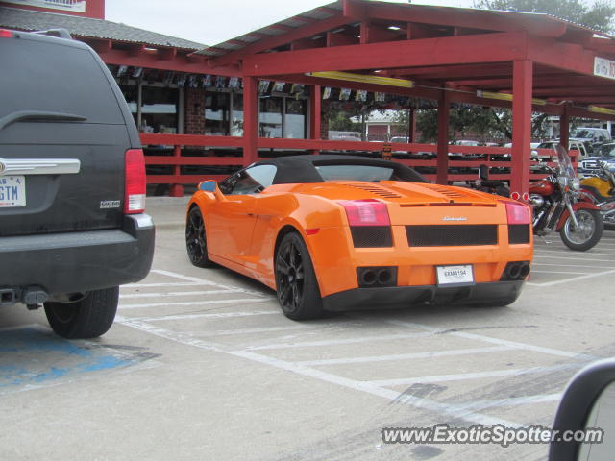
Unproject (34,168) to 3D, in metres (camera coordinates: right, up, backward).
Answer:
(-1.55, 0.35, -4.21)

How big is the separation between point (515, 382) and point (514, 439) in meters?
0.95

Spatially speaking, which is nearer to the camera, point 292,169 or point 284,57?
point 292,169

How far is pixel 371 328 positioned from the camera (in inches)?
231

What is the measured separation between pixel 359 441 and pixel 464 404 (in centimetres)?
79

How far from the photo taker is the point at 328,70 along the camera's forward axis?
11.8 metres

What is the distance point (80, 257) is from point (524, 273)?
12.1 ft

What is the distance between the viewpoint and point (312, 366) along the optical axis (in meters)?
4.77

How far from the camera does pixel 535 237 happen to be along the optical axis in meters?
12.9

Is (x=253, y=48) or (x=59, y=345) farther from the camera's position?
(x=253, y=48)

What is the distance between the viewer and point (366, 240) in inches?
219

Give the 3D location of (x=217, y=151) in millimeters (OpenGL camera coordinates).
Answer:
(-2184, 1927, -18094)

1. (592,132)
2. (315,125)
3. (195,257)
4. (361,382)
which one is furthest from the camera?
(592,132)

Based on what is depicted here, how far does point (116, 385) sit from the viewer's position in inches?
170

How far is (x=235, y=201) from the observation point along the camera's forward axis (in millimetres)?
7441

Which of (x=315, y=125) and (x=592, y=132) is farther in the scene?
(x=592, y=132)

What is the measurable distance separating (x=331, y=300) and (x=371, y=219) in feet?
2.27

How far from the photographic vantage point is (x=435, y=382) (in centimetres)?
445

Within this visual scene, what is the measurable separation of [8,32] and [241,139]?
45.4 feet

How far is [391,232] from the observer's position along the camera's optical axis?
5.63m

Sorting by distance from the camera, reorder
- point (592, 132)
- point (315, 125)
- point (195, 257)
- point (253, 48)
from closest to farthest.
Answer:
point (195, 257) → point (253, 48) → point (315, 125) → point (592, 132)

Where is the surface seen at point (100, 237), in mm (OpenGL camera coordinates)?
(-1250, -43, -4492)

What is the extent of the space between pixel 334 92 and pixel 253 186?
15.7 meters
